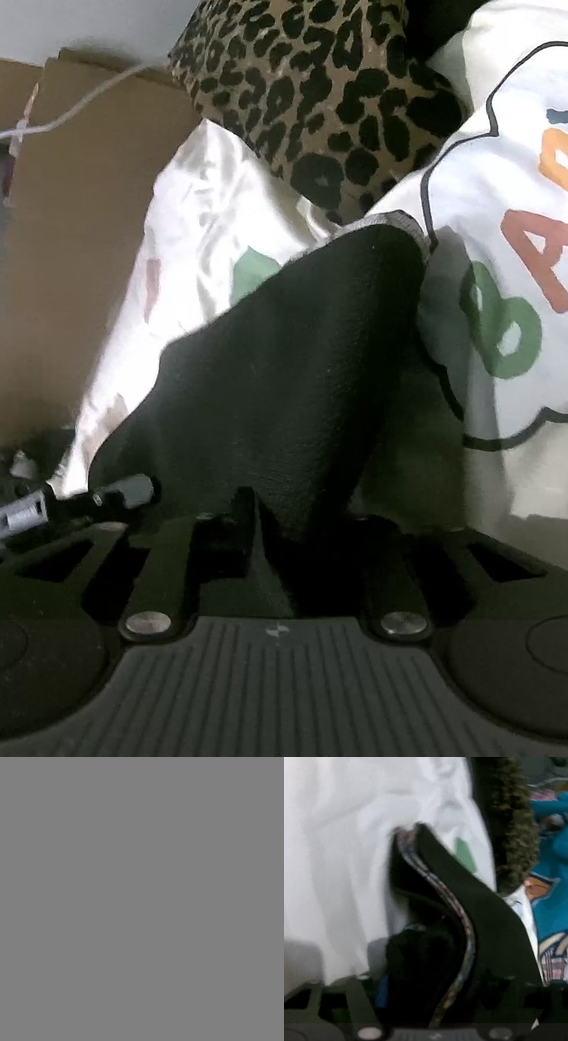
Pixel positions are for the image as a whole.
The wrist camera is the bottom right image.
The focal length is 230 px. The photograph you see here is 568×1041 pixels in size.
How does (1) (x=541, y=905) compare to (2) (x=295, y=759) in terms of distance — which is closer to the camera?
(2) (x=295, y=759)

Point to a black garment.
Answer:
(468, 907)

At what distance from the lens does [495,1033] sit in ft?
0.194

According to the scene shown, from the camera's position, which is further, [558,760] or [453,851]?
[558,760]

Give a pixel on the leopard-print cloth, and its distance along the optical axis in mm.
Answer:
[507, 808], 291 mm

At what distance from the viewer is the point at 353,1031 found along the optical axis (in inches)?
2.37

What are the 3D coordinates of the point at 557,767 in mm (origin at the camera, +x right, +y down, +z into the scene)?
(487, -512, 630)

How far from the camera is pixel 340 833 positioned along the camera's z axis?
0.458ft

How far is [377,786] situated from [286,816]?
89mm

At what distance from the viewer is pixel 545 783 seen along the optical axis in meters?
0.694

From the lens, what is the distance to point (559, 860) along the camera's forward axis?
1.492ft

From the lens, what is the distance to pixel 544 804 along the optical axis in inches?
17.83

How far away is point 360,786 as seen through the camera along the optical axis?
0.156 meters

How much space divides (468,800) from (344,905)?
0.245 metres

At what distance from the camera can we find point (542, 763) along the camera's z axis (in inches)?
24.43

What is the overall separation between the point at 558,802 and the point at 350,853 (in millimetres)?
504

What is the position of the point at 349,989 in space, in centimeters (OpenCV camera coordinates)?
(-3.2, 3.7, 8.2)

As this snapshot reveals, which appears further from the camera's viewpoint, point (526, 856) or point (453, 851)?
point (526, 856)

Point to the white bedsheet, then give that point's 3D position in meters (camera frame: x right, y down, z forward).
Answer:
(302, 823), at (-0.076, -0.048, 0.117)

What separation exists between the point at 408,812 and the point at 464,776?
165 mm
